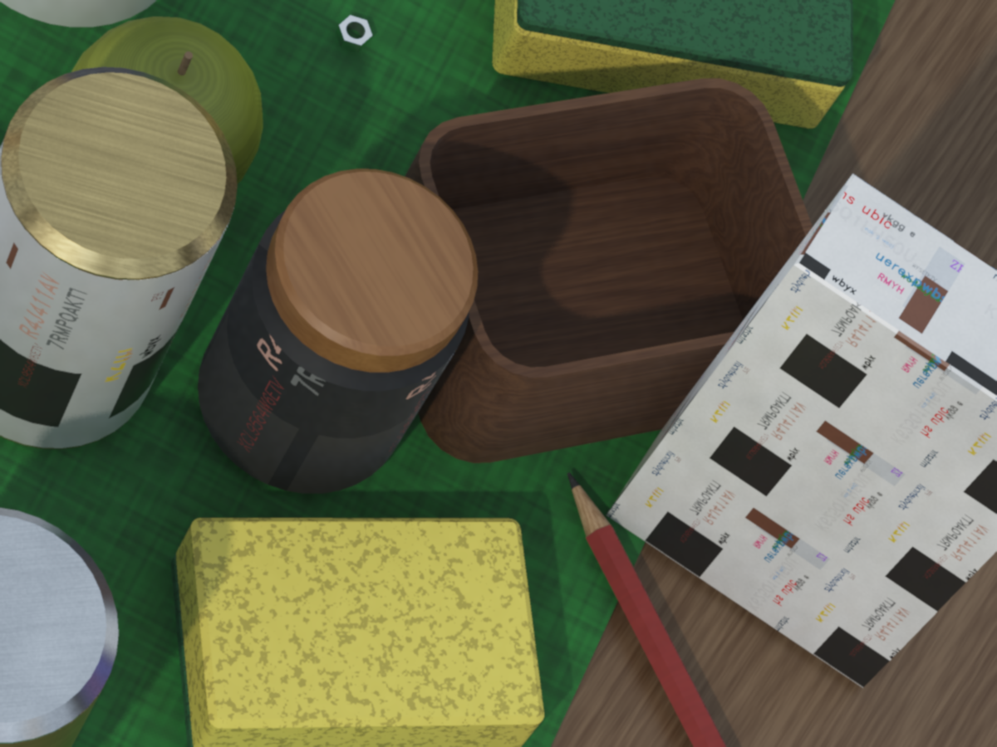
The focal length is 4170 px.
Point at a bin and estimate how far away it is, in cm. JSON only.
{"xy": [603, 258], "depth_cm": 131.6}
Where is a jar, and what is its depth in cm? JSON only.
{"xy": [338, 331], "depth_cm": 116.8}
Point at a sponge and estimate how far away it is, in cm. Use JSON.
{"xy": [356, 633], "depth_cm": 120.5}
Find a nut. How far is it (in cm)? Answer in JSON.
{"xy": [355, 26], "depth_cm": 132.9}
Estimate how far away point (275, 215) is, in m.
1.29
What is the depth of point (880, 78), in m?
1.38
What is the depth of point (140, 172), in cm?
114.6
